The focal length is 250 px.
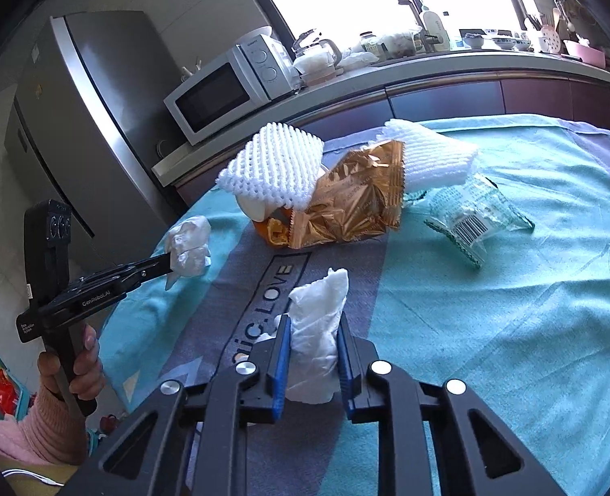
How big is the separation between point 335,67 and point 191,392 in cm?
106.9

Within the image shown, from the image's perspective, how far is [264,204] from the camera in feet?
0.766

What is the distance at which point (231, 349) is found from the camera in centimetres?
16.6

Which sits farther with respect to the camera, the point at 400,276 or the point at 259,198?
the point at 259,198

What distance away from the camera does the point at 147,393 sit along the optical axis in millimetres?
163

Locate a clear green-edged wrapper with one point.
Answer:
(474,220)

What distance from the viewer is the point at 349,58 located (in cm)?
82.6

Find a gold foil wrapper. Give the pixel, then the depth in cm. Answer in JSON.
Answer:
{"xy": [349, 195], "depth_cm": 18.4}

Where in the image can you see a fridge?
(90,114)

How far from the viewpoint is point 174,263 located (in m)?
0.211

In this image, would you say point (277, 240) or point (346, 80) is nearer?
point (277, 240)

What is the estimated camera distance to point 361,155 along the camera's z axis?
186mm

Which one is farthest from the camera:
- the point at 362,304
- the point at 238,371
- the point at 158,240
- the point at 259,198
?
the point at 158,240

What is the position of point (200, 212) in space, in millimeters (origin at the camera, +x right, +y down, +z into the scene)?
(-190, -66, 424)

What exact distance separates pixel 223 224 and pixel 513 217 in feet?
1.067

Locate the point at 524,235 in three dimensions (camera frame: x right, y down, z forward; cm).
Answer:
(15.0, -1.1, 12.1)

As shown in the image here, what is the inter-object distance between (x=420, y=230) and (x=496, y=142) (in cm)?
17.7

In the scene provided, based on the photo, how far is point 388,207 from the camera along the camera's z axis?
0.547 feet

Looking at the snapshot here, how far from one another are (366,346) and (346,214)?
11.4cm

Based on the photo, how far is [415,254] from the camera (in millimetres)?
159
